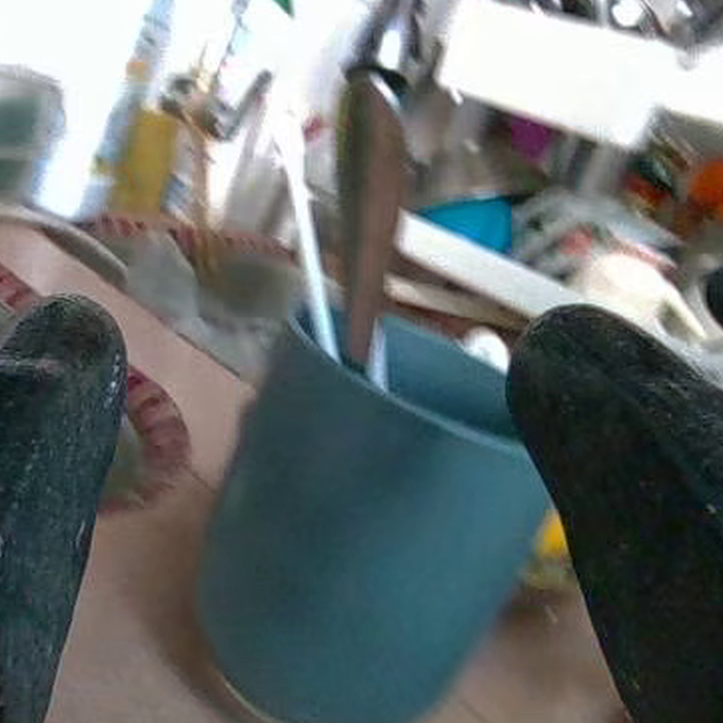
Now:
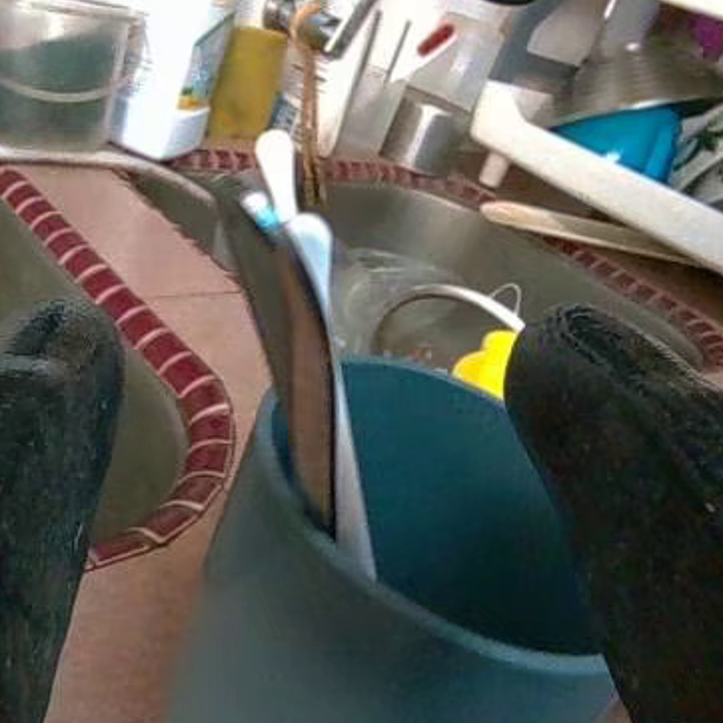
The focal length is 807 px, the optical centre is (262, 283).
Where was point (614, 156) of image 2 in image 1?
[464, 237]
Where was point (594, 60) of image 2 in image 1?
[440, 159]
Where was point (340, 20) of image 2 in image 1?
[231, 108]
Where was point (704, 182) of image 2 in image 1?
[536, 261]
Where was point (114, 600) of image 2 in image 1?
[119, 544]
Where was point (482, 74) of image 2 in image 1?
hidden
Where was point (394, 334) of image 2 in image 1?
hidden
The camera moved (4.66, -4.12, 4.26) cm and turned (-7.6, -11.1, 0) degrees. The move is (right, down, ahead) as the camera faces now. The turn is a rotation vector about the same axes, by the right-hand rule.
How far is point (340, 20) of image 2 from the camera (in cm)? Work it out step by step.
Same point in image 1: (231, 108)
Lens distortion: small
Without the rotation = (231, 108) rotated by (7.6, 11.1, 0) degrees = (390, -11)
Shift in x = 390 - 340 = 50 px
Pixels from centre = 390 - 262 = 128 px
Depth = (focal length · move right - pixels from centre · move ahead) / shift = (807 · 4.66 - 128 · 4.26) / 50 = (3760.62 - 545.28) / 50 = 3215.34 / 50 = 64.3 cm
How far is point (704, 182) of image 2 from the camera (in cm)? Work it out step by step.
Same point in image 1: (536, 261)
Lens distortion: small
Without the rotation = (536, 261) rotated by (7.6, 11.1, 0) degrees = (731, 145)
Shift in y = 145 - 182 = -37 px
Pixels from centre = 145 - 283 = -138 px
Depth = (focal length · move down - pixels from centre · move ahead) / shift = (807 · (-4.12) - (-138) · 4.26) / (-37) = (-3324.84 - (-587.88)) / (-37) = -2736.96 / (-37) = 74.0 cm
